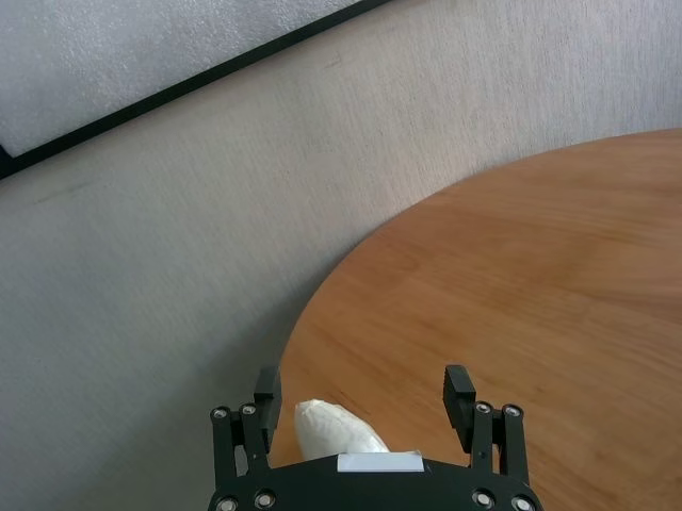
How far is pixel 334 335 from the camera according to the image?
0.406 meters

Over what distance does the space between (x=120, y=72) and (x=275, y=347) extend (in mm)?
368

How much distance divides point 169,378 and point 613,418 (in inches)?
18.91

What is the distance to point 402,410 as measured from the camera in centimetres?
30.6

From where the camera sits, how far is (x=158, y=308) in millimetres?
496

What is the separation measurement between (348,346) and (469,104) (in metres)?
0.359

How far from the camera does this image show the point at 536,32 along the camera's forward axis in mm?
535

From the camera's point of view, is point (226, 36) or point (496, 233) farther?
point (496, 233)

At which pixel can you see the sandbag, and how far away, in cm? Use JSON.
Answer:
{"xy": [336, 425], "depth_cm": 25.8}

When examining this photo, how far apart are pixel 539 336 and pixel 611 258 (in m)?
0.107

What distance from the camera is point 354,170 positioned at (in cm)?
51.9

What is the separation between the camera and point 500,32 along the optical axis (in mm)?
517

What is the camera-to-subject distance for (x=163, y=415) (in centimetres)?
55.3

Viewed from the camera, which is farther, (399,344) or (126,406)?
(126,406)

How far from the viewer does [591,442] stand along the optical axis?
239 millimetres

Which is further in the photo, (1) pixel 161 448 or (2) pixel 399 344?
(1) pixel 161 448

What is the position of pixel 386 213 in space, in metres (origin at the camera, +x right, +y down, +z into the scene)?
(0.067, -0.062, 0.557)

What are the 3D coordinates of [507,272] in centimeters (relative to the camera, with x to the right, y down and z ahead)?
(15.9, 1.1, 38.7)
